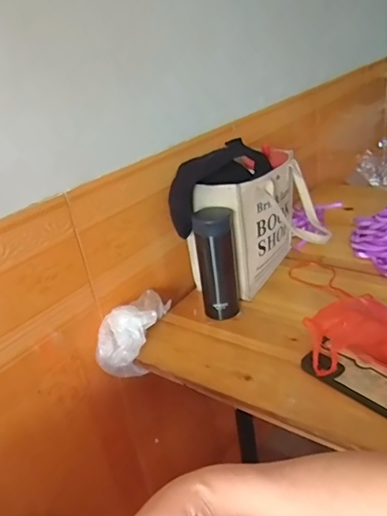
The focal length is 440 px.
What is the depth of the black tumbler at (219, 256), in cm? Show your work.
Edges: (211, 207), (220, 320)
Real size ≈ 19.5 cm
Size in the image = sqrt((220 - 211)^2 + (320 - 207)^2) = 113 px
Depth = focal length * real size / size in the image = 440 * 19.5 / 113 = 75.9 cm
